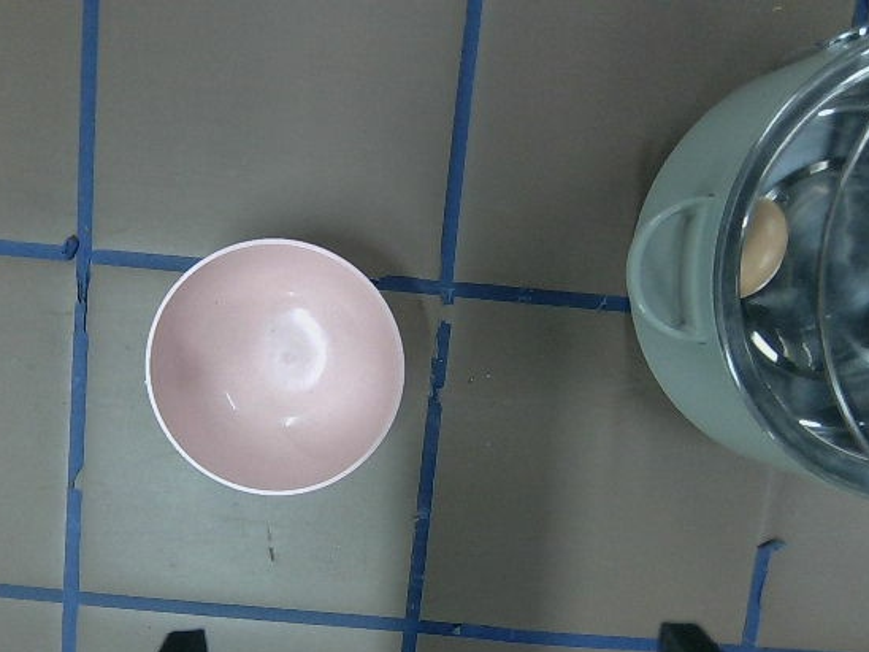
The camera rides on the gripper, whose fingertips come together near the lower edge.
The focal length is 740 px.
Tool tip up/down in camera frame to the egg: up
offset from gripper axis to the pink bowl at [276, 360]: left: 0.076 meters and up: 0.036 meters
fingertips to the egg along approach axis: 0.261 meters
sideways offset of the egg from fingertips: right: 0.204 meters
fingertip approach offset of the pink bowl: 0.325 meters
